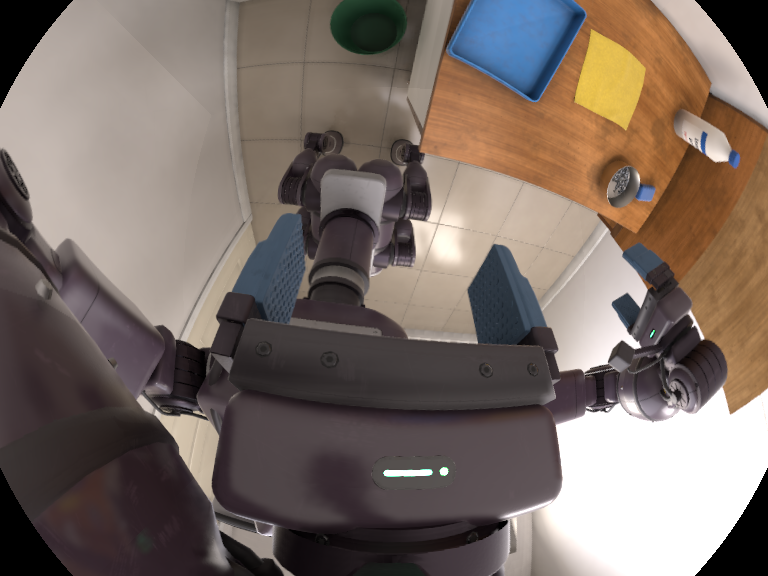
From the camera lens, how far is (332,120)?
3.310ft

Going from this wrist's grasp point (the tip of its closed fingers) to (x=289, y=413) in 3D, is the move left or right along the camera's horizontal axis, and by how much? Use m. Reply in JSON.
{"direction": "left", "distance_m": 0.027}

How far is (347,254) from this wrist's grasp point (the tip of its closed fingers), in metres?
0.509

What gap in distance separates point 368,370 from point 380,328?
0.362m

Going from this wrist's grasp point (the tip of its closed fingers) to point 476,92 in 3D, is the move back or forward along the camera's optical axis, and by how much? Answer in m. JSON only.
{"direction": "forward", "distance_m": 0.153}

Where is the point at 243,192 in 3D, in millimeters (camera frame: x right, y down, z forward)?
(-804, -547, 1240)

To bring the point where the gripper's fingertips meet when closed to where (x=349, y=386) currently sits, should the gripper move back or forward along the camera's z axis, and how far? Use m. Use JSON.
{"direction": "back", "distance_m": 0.072}

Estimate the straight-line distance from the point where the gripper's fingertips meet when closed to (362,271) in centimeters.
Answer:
49.9

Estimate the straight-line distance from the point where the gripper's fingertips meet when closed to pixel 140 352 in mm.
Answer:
298

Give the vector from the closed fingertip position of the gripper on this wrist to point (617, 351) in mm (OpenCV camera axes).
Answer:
(244, 85, 56)

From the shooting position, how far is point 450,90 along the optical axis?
28.6 cm

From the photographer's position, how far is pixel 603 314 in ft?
4.096

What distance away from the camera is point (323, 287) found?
578mm

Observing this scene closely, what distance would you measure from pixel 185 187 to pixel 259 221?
0.717 m

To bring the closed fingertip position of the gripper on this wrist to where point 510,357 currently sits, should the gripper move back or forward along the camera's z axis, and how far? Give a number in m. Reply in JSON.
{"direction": "back", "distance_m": 0.060}

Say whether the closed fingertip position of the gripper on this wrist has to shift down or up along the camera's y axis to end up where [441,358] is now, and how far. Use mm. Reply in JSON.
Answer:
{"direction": "down", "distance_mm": 36}

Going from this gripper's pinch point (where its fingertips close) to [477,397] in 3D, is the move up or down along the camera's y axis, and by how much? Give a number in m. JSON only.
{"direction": "down", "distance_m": 0.046}

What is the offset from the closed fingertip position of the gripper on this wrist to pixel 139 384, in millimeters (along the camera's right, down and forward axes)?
(-295, 131, 57)

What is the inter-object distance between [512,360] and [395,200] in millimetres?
743

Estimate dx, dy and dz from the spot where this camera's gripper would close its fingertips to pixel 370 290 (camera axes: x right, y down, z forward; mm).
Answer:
(-109, 36, 1816)
